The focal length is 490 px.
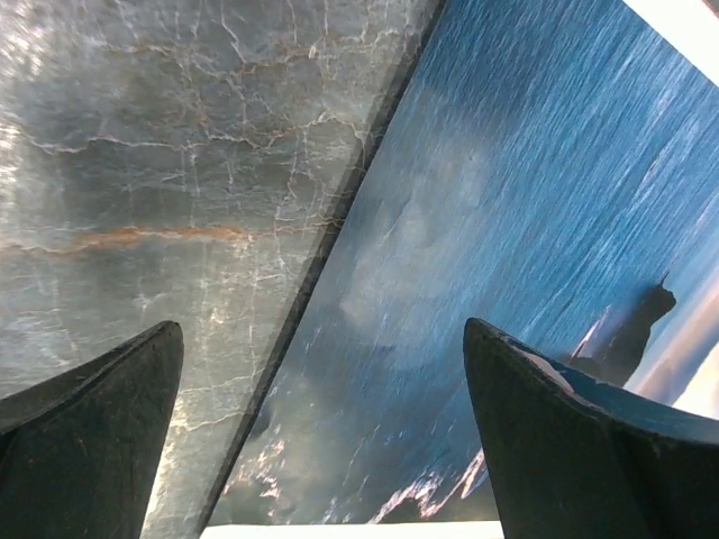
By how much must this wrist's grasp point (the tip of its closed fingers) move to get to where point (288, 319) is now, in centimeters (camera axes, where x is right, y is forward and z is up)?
(-1.6, 4.1, -0.1)

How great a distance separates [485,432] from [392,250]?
0.085 m

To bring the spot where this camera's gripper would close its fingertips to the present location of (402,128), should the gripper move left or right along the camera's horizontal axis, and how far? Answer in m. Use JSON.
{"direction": "right", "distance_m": 0.027}

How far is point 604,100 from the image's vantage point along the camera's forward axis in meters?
0.202

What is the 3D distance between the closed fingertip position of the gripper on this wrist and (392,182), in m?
0.066

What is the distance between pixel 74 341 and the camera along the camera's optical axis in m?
0.159

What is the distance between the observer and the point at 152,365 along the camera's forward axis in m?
0.119

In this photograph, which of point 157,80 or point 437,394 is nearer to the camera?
point 157,80

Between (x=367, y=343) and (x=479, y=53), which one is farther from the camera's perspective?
(x=367, y=343)

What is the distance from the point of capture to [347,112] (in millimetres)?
163

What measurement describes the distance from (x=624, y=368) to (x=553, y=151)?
0.535 ft

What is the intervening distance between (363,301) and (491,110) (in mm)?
88

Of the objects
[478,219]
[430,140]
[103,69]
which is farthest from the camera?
[478,219]

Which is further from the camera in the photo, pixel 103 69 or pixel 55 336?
pixel 55 336

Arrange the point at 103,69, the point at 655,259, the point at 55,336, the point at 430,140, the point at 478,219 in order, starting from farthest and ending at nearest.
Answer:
the point at 655,259, the point at 478,219, the point at 430,140, the point at 55,336, the point at 103,69

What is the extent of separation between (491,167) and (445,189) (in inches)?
0.83

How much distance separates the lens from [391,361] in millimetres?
221

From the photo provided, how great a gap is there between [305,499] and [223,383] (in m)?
0.088

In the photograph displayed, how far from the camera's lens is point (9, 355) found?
15.2cm

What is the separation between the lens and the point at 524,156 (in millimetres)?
199

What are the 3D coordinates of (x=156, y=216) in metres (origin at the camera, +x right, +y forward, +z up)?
(-0.066, 0.152, 0.017)

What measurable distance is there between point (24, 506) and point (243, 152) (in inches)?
4.51

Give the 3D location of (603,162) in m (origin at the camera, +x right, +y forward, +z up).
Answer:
(0.105, 0.216, 0.046)

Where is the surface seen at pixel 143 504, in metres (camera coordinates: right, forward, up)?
(-0.053, 0.114, -0.057)

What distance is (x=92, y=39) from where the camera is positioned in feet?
0.412

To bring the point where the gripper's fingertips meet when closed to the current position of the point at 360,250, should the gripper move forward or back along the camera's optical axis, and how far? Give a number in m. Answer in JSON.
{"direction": "forward", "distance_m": 0.041}

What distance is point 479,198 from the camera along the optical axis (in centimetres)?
20.0
